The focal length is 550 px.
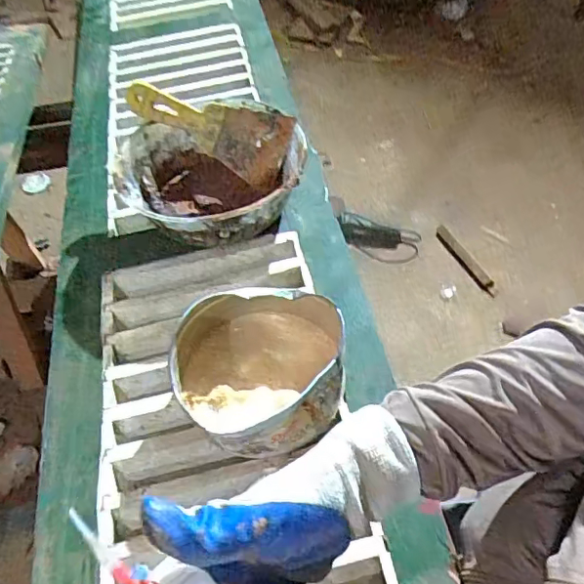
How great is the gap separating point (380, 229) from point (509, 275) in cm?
43.8

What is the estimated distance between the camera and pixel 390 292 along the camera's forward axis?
1.627 meters

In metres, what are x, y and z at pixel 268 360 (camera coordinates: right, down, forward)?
(-0.023, 0.065, 0.518)

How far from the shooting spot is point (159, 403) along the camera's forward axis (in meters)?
0.508

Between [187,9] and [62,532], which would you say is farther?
[187,9]

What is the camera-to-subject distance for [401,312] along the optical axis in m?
1.608

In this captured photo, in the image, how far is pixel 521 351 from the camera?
34.2 centimetres

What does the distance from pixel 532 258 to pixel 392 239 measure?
466 mm

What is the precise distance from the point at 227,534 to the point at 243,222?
0.368 meters

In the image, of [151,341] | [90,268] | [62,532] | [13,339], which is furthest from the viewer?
[13,339]

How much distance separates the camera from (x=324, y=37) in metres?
2.575

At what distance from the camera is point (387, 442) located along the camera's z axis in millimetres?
313

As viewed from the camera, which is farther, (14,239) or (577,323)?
(14,239)

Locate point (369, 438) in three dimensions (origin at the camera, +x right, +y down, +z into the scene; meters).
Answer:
(0.045, 0.084, 0.313)

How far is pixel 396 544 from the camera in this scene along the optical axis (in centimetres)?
41.9

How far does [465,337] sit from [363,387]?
1.237m

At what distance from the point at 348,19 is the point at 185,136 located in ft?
7.600

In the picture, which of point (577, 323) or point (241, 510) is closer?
point (241, 510)

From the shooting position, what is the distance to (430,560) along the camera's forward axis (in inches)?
16.17

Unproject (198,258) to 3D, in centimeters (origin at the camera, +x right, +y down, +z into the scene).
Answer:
(-10.5, -3.8, 61.3)

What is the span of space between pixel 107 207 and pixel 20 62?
699 millimetres

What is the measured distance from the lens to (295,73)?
8.547ft

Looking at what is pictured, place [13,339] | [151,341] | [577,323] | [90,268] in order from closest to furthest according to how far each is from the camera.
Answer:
[577,323], [151,341], [90,268], [13,339]
